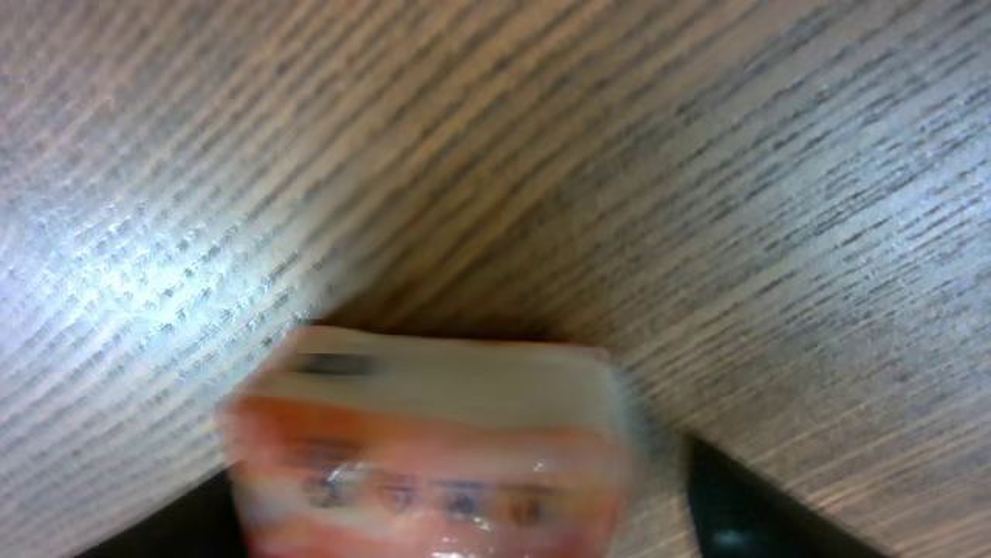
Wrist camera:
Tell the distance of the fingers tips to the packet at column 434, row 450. 3.2 cm
